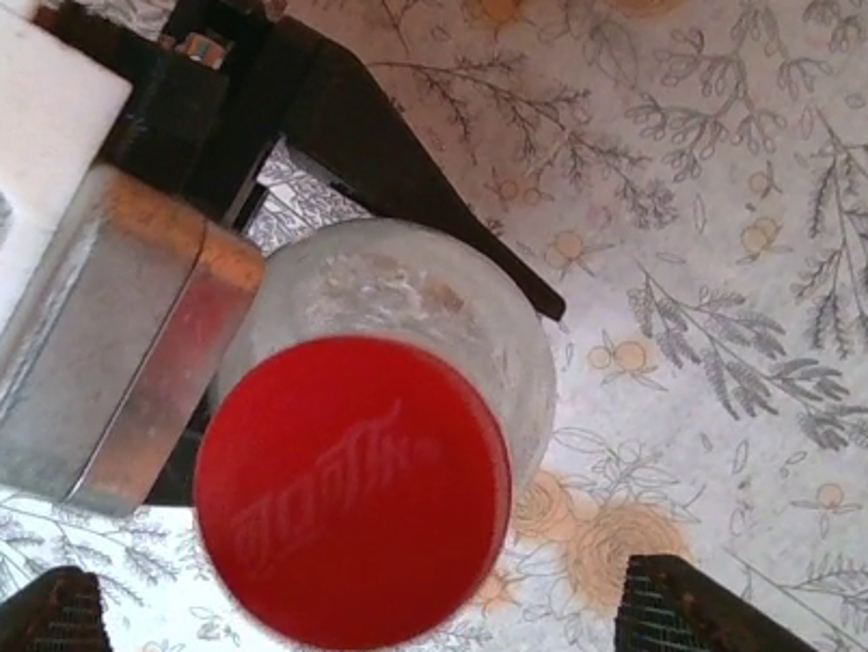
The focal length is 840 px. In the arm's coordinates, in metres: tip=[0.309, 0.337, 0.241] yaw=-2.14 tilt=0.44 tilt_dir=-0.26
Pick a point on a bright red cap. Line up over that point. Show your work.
Bright red cap: pixel (350, 491)
Spot straight below the gripper: (364, 602)
Offset right in the image: about 0.000 m
Offset up in the image: about 0.017 m
Image right, in the arm's axes = (cos(yaw), sin(yaw)) = (cos(-2.14), sin(-2.14)) = (-0.539, -0.842)
Image up, in the arm's axes = (-sin(yaw), cos(yaw)) = (0.842, -0.539)
Move = offset right * image right + offset up * image up = 0.000 * (-0.539, -0.842) + 0.017 * (0.842, -0.539) = (0.014, -0.009) m
New position = tip + move = (0.309, 0.337) + (0.014, -0.009) = (0.323, 0.328) m
Length of the move = sqrt(0.014^2 + (-0.009)^2) = 0.017 m
Lined up before moving (within 0.02 m)? 0.017 < 0.02, so yes
